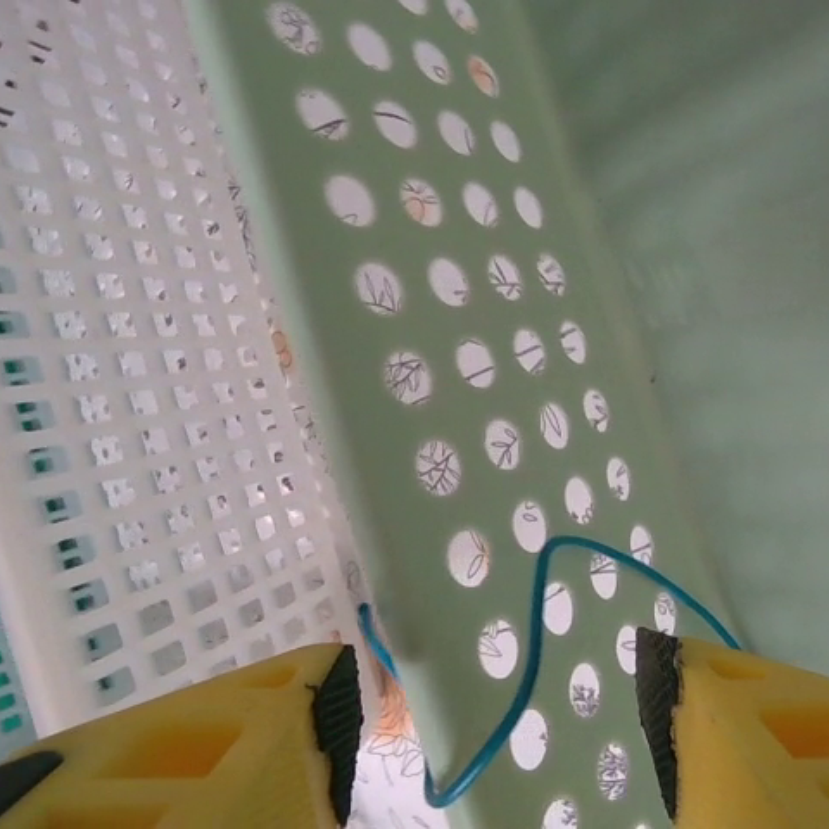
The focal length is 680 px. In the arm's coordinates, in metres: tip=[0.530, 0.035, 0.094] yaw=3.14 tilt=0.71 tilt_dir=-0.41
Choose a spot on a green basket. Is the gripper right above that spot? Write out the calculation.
Green basket: pixel (714, 258)
Where the gripper would land: (644, 568)
Offset right in the picture: about 0.001 m
Offset up in the picture: about 0.058 m
Picture right, in the arm's axes = (cos(yaw), sin(yaw)) = (cos(3.14), sin(3.14)) = (-1.000, 0.002)
Picture up, in the arm's axes = (-sin(yaw), cos(yaw)) = (-0.002, -1.000)
Move = offset right * picture right + offset up * picture up = 0.001 * (-1.000, 0.002) + 0.058 * (-0.002, -1.000) = (-0.001, -0.058) m
Goal = tip + move = (0.530, 0.035) + (-0.001, -0.058) = (0.529, -0.023) m
Distance to move = sqrt((-0.001)^2 + (-0.058)^2) = 0.058 m
Lined up (within 0.02 m)? 0.058 >= 0.02, so no
